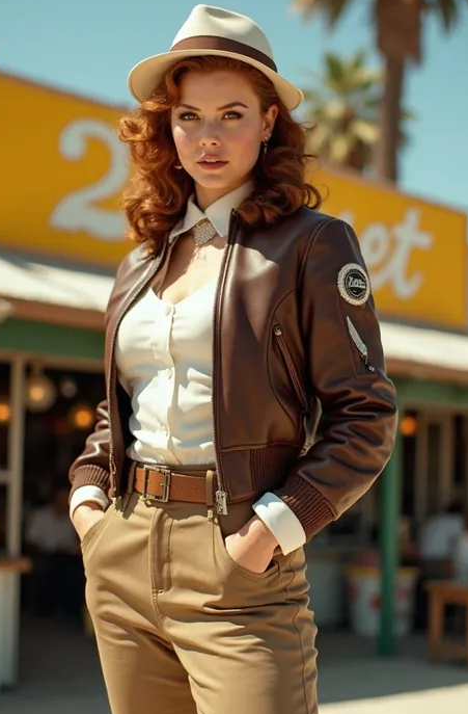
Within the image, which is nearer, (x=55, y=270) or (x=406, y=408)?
(x=55, y=270)

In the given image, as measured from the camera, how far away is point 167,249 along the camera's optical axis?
2.34 metres

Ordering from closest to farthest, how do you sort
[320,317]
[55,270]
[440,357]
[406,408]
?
[320,317], [55,270], [440,357], [406,408]

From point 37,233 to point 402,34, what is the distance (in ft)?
44.9

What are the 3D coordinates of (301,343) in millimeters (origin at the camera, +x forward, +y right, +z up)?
(2068, 131, 26)

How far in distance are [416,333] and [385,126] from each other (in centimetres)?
978

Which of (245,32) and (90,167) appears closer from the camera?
(245,32)

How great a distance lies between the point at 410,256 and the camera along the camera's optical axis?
12.2 m

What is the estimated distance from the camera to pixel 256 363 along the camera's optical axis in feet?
6.62

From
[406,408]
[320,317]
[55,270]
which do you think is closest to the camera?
[320,317]

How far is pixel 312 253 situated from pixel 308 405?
1.01 feet

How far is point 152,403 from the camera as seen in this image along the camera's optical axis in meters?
2.17

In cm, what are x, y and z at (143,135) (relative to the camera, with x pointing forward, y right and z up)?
(238, -20, 50)

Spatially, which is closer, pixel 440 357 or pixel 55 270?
pixel 55 270

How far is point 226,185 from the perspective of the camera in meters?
2.23

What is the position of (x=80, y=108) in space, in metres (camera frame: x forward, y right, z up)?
(8.66, -1.25, 2.03)

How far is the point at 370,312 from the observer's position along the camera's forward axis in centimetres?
209

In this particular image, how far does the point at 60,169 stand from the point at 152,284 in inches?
252

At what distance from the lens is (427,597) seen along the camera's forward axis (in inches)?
461

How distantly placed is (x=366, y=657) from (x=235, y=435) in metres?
8.07

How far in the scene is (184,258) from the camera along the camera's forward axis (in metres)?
2.31

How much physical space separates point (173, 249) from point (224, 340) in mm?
389

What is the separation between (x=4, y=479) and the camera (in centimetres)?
783
